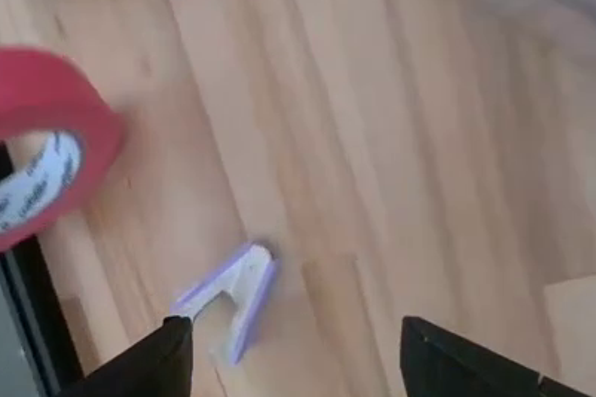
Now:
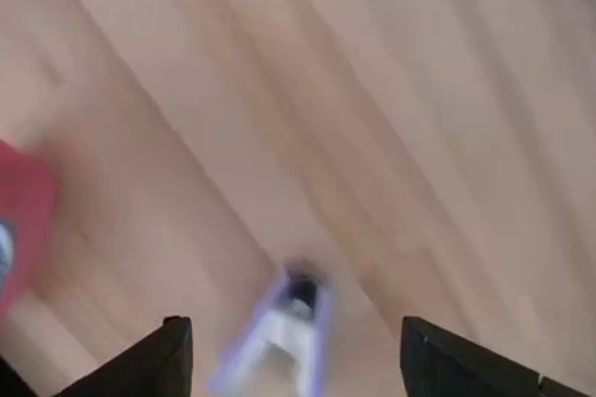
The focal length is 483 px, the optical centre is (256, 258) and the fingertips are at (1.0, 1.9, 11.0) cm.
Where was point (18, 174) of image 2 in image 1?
[101, 117]
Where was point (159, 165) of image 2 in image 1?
[193, 145]
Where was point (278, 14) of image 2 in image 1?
[294, 64]
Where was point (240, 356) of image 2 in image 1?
[200, 295]
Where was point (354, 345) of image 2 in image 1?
[287, 315]
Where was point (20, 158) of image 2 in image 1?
[107, 110]
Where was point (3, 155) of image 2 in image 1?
[96, 102]
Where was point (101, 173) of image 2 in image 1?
[154, 140]
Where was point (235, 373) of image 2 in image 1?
[192, 307]
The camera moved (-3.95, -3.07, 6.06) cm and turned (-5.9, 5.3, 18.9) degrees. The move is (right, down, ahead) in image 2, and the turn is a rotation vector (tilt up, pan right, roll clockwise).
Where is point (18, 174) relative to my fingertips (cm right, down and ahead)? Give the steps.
Match in image 1: (101, 117)
Lens distortion: small
Without the rotation = (101, 117) rotated by (5.9, -5.3, -18.9) degrees = (-4, 126)
Disparity in y = 126 − 174 = -48 px
Pixels from centre = 126 − 258 = -132 px
Depth = (focal length × move down − pixels from centre × move ahead) / disparity = (483 × (-3.07) − (-132) × 6.06) / (-48) = (-1482.81 − (-799.92)) / (-48) = -682.89 / (-48) = 14.2 cm
Right of the camera = (x − centre x) × depth / focal length = (18 − 256) × 14.2 / 483 = -7.0 cm
Down from the camera = (y − centre y) × depth / focal length = (174 − 258) × 14.2 / 483 = -2.5 cm
From the fingertips = (right, down, depth) − fingertips = (-7.0, -2.5, 14.2) − (1.0, 1.9, 11.0) = (-8.0, -4.4, 3.2) cm
Between the fingers? no
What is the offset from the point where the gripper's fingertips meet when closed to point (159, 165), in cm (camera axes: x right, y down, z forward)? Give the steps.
Match in image 1: (193, 145)
Lens distortion: small
Without the rotation = (193, 145) rotated by (5.9, -5.3, -18.9) degrees = (102, 125)
Disparity in x = 102 − 159 = -57 px
Pixels from centre = 102 − 256 = -154 px
Depth = (focal length × move right − pixels from centre × move ahead) / disparity = (483 × (-3.95) − (-154) × 6.06) / (-57) = (-1907.85 − (-933.24)) / (-57) = -974.61 / (-57) = 17.1 cm
Right of the camera = (x − centre x) × depth / focal length = (159 − 256) × 17.1 / 483 = -3.4 cm
Down from the camera = (y − centre y) × depth / focal length = (165 − 258) × 17.1 / 483 = -3.3 cm
From the fingertips = (right, down, depth) − fingertips = (-3.4, -3.3, 17.1) − (1.0, 1.9, 11.0) = (-4.4, -5.2, 6.1) cm
Between the fingers? no
